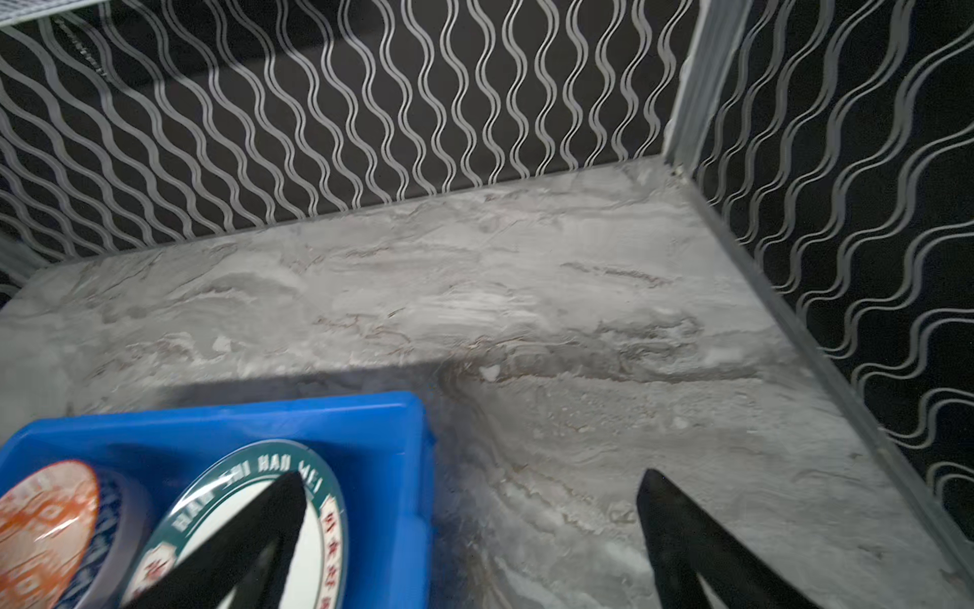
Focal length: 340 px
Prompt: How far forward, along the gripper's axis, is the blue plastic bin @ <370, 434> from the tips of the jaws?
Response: 14.8 cm

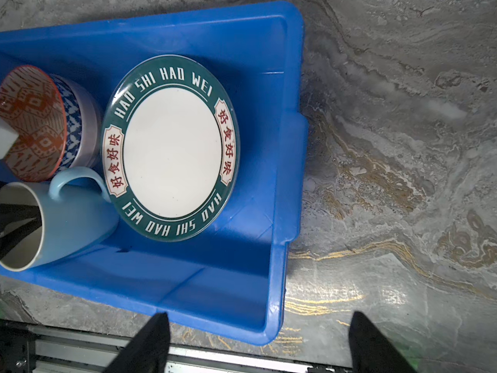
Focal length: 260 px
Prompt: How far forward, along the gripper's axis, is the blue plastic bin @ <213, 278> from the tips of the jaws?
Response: 14.5 cm

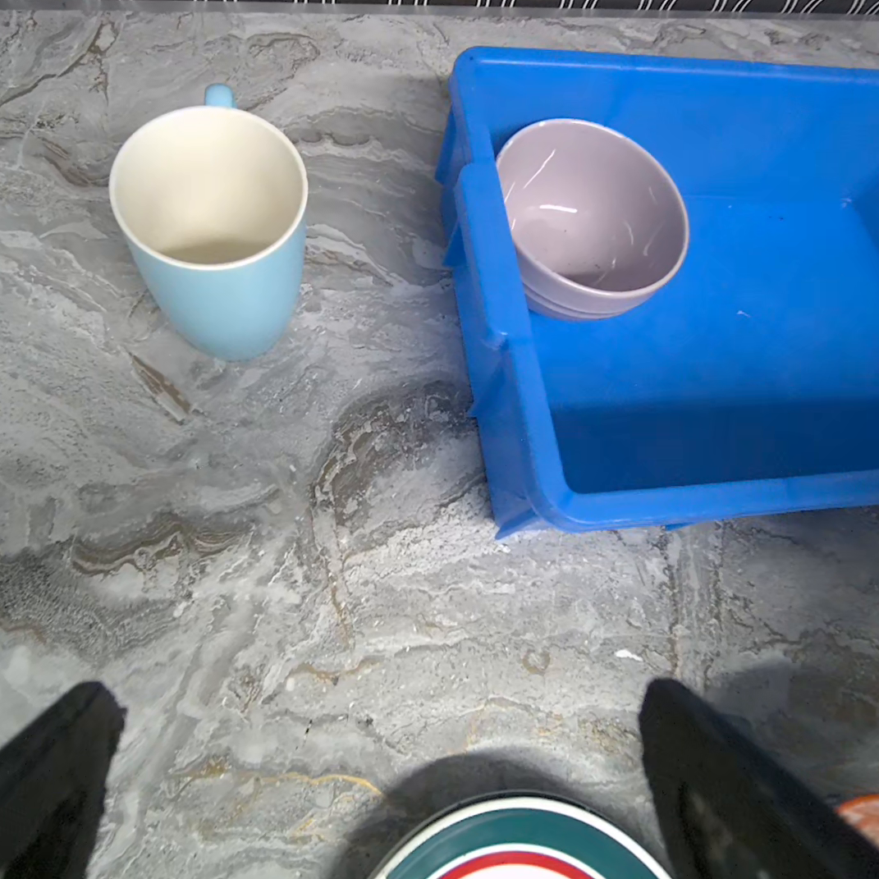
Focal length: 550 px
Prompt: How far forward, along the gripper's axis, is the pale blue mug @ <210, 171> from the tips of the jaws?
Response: 23.0 cm

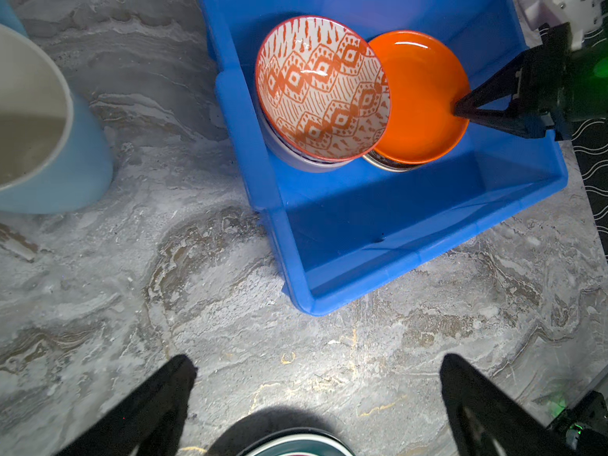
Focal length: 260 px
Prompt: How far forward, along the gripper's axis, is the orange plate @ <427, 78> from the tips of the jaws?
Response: 30.2 cm

